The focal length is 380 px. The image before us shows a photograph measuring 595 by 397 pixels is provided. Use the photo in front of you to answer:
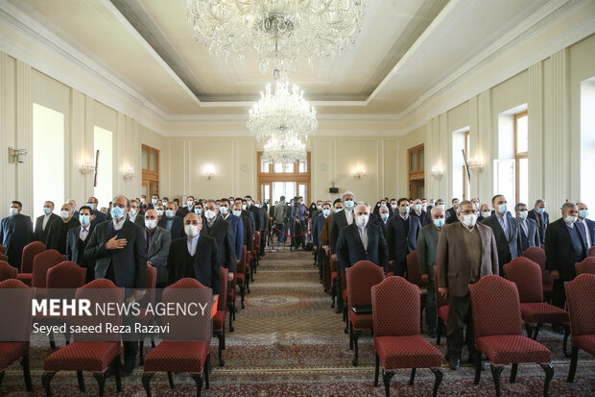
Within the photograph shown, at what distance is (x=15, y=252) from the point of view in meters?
7.04

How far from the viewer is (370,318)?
4090mm

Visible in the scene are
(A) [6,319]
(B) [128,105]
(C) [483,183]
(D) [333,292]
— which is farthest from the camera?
(B) [128,105]

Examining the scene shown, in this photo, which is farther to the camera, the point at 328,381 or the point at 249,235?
the point at 249,235

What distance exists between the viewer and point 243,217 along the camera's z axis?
8.48 meters

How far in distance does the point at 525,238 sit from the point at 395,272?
2.23 meters

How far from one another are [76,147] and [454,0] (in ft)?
31.7

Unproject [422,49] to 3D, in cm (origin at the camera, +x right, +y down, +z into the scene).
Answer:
(332, -394, 998)

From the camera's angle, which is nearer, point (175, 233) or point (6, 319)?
point (6, 319)

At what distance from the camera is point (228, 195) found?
17.8 meters

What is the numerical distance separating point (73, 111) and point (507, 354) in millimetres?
10728

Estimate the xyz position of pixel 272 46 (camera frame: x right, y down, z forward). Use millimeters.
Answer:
(-409, -2437, 6047)

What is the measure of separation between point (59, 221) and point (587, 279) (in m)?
7.48

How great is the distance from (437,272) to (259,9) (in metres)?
4.20

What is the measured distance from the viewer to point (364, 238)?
5.33 m

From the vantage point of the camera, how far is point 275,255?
1208 centimetres

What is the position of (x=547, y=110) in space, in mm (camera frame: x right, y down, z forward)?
(5173, -1827, 7785)

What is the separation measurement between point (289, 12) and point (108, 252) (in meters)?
3.87

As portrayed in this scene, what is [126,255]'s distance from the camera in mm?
4121

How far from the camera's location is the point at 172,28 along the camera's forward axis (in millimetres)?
9617

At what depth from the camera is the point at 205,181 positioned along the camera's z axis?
58.1 ft

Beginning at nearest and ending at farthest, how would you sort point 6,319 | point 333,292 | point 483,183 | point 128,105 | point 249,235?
point 6,319 → point 333,292 → point 249,235 → point 483,183 → point 128,105

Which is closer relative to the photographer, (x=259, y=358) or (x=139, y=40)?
(x=259, y=358)
